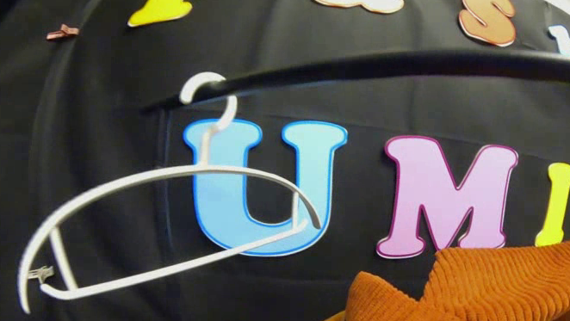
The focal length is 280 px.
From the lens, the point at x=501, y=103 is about 520 millimetres away.
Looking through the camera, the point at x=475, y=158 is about 516 millimetres away.
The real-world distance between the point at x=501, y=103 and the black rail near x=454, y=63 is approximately 607 millimetres.
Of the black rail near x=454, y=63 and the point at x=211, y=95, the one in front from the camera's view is the black rail near x=454, y=63.
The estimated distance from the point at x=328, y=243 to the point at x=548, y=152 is 670 millimetres.
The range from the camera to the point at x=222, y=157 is 550 millimetres.
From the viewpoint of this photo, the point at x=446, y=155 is 526 millimetres away.
